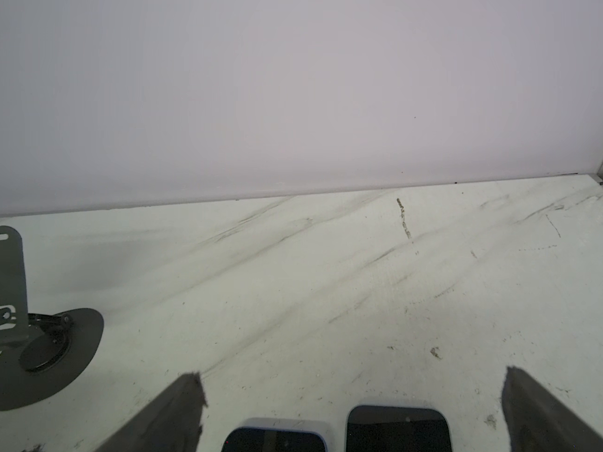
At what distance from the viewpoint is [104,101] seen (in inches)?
16.15

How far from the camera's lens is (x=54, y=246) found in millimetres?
425

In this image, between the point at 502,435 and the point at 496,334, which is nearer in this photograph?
the point at 502,435

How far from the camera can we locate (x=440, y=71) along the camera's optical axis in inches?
13.73

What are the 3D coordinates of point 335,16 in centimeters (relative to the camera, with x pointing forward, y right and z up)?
(32.7, 3.9, 21.3)

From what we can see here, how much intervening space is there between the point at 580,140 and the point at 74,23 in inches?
25.13

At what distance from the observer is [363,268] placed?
32.9 centimetres

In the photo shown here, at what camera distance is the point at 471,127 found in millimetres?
388

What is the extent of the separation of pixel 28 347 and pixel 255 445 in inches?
9.02

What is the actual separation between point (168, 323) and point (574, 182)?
1.677 ft

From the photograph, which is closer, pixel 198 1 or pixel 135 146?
pixel 198 1

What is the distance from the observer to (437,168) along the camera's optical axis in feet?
1.412

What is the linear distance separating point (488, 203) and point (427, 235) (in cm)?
10.3

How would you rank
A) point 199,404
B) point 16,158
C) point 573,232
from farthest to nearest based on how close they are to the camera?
point 16,158 → point 573,232 → point 199,404

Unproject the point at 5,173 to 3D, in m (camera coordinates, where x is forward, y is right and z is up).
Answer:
(0.488, -0.393, 0.069)

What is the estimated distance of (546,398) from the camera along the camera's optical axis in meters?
0.070

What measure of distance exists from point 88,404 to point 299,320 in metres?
0.169

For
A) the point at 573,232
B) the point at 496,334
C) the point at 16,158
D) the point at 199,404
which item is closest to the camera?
the point at 199,404

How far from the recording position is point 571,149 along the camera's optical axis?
0.394 m

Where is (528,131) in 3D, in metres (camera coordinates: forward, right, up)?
(0.385, 0.314, 0.121)

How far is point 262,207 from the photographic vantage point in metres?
0.424

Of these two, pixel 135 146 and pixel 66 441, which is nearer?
pixel 66 441

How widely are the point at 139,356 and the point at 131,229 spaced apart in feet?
0.578
